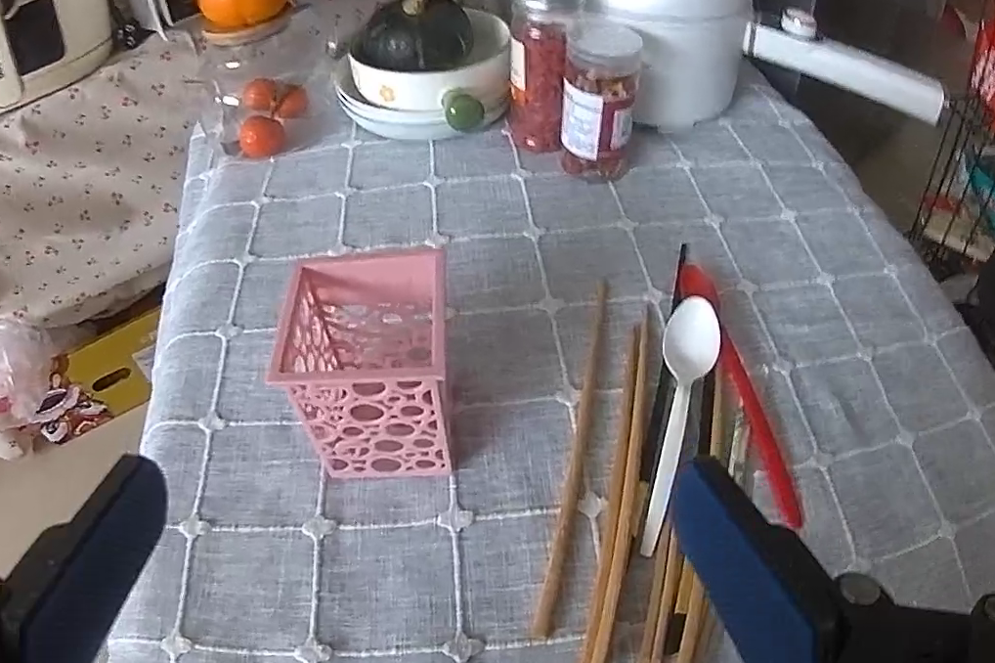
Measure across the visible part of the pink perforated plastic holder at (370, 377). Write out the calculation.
True size ≈ 11.7 cm
Edge pixels: (353, 254), (361, 477)
Apparent size = √((361 - 353)² + (477 - 254)²) = 223 px
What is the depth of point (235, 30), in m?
0.456
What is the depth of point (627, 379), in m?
0.336
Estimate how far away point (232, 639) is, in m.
0.254
